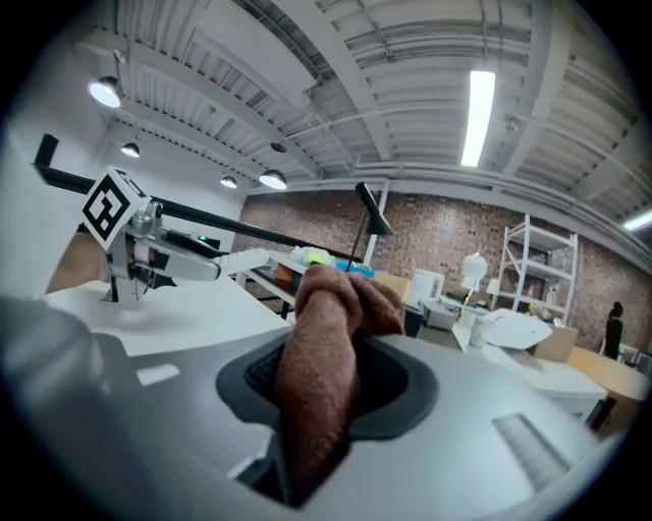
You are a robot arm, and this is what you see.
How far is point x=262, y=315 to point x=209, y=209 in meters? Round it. about 6.3 meters
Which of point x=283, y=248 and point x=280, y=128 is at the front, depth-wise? point x=280, y=128
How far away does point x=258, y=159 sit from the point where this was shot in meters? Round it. about 3.8 meters
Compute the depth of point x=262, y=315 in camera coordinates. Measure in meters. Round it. about 0.3 meters
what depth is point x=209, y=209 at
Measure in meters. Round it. about 4.7 meters
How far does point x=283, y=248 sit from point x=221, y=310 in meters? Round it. about 3.9 meters
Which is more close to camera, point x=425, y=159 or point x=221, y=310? point x=221, y=310
